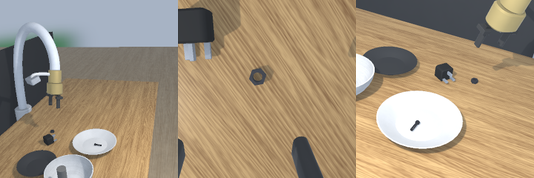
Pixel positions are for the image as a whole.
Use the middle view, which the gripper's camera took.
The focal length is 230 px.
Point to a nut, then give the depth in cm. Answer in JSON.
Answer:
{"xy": [255, 81], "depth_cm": 24.3}

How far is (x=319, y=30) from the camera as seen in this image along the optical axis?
0.782 feet

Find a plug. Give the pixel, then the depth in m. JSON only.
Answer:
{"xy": [191, 30], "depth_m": 0.208}

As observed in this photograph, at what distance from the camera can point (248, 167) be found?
10.75 inches

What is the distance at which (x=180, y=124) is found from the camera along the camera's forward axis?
0.865ft

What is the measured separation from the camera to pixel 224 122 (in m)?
0.262

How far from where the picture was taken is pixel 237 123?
0.262 meters

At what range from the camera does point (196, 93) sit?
255 mm

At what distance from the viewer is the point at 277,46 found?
0.795 feet

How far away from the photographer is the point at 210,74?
9.85 inches
